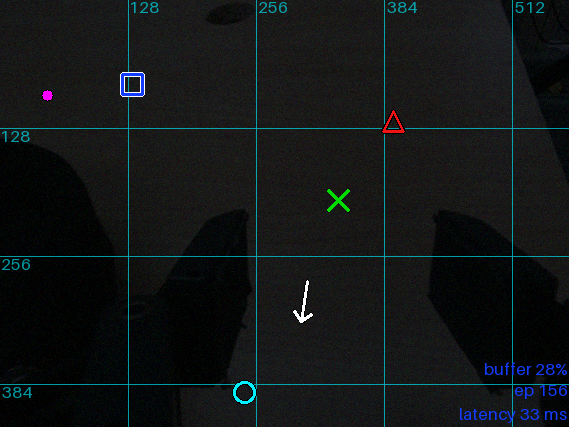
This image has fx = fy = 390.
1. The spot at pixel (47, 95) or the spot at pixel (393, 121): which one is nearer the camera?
spot at pixel (393, 121)
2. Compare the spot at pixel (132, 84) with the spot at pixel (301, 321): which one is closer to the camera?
spot at pixel (301, 321)
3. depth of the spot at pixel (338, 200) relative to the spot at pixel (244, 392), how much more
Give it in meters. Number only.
0.055
